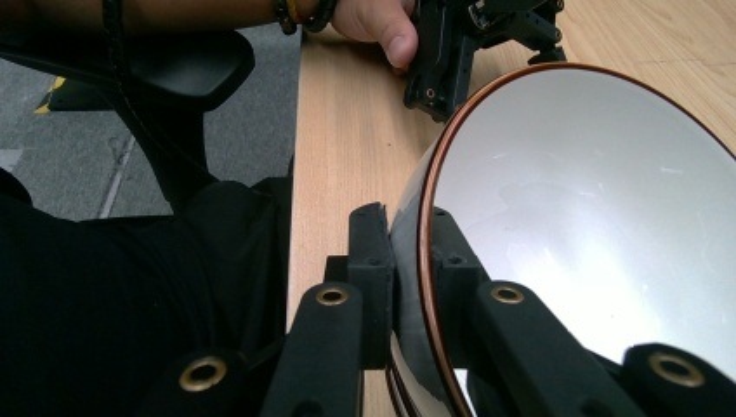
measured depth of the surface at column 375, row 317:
7.7 centimetres
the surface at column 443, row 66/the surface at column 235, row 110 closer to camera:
The surface at column 443, row 66
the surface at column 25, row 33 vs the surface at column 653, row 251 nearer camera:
The surface at column 653, row 251
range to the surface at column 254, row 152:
108.1 centimetres
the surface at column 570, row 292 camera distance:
16.0 centimetres
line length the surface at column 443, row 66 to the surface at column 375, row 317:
17.8 centimetres
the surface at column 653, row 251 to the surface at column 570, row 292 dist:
3.5 centimetres
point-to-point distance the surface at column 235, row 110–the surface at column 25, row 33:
91.1 centimetres
